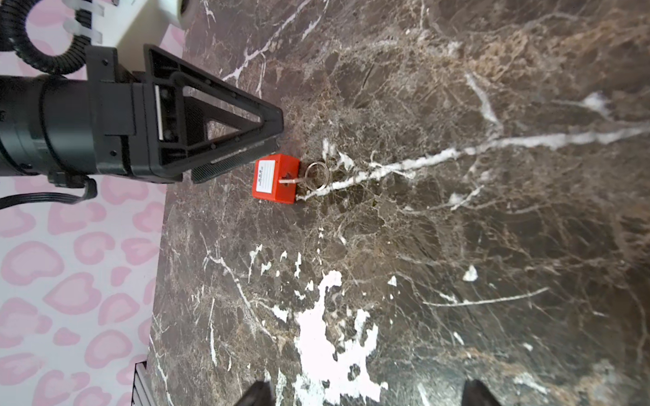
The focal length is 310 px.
* **pixel [330, 240] distance to camera:** 24.3 cm
* **pixel [356, 272] or pixel [506, 108] farther away:** pixel [356, 272]
* **less depth (pixel [481, 272] vs pixel [638, 224]):** pixel [638, 224]
